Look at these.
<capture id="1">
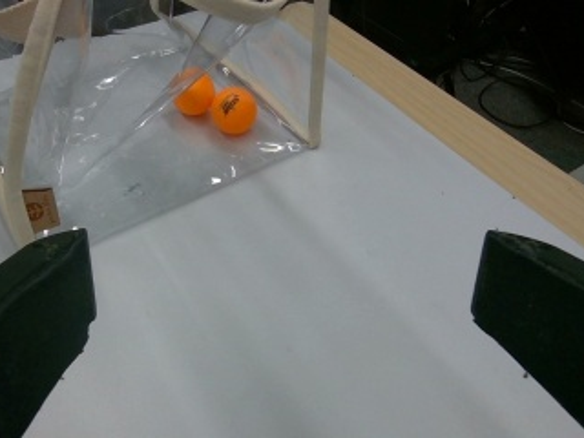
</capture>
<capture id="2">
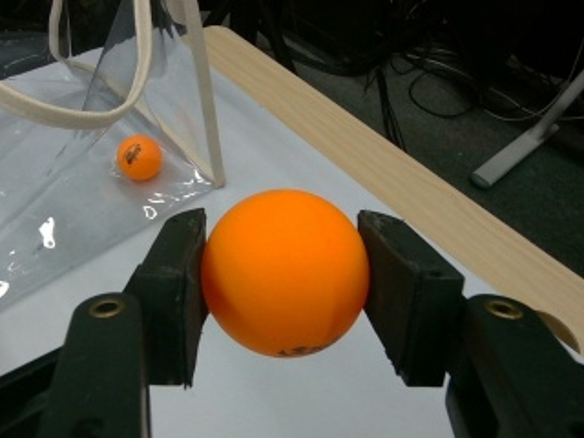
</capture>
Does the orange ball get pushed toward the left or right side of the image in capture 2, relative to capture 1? left
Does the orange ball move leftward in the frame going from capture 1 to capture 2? yes
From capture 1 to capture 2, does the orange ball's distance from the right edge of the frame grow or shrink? grow
